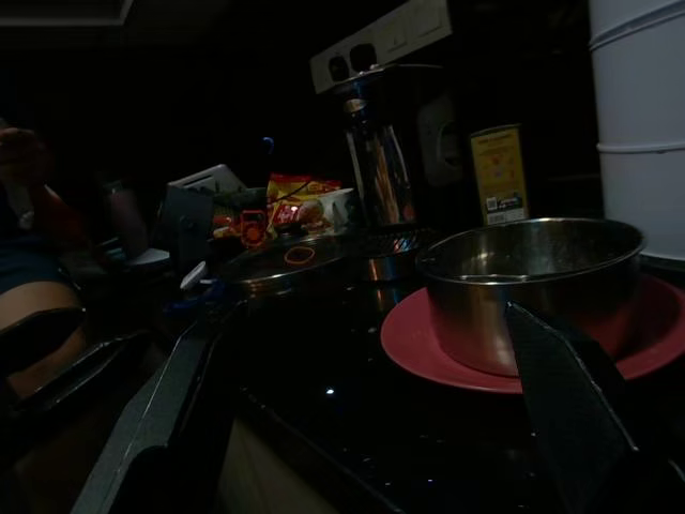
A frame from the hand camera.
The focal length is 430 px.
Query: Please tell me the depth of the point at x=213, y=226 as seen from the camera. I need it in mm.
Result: 946 mm
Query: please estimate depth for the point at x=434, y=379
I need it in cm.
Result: 26.5 cm
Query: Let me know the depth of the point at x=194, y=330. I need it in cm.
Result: 8.6 cm
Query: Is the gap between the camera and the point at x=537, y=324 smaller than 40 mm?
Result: no
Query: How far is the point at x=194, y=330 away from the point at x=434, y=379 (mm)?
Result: 208 mm
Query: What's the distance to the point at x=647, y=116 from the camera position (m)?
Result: 0.365 m
